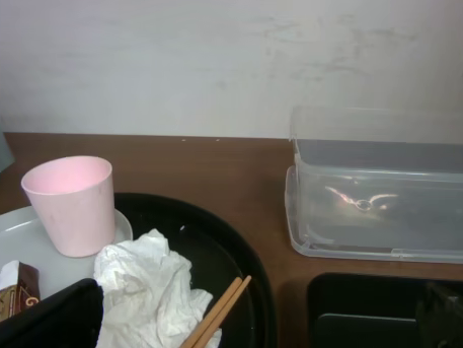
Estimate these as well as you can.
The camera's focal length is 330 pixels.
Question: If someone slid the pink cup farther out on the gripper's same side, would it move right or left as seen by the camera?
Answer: left

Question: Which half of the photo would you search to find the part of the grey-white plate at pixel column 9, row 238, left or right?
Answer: left

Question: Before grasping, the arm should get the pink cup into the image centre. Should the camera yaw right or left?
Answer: left

